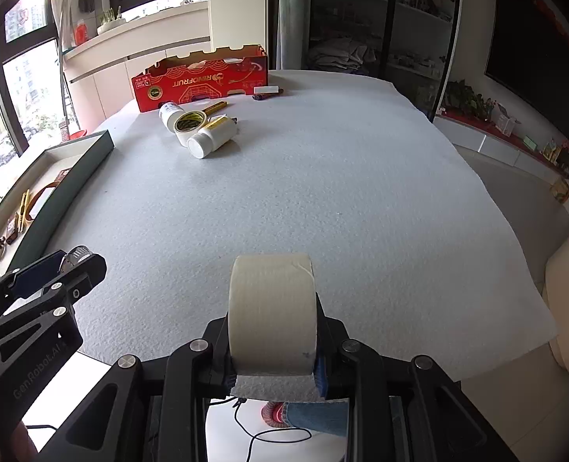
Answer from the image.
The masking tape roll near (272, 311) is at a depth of 7 cm.
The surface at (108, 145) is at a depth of 30 cm.
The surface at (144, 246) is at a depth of 19 cm.
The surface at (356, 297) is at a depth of 17 cm.
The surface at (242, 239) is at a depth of 20 cm.
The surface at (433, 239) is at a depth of 21 cm.
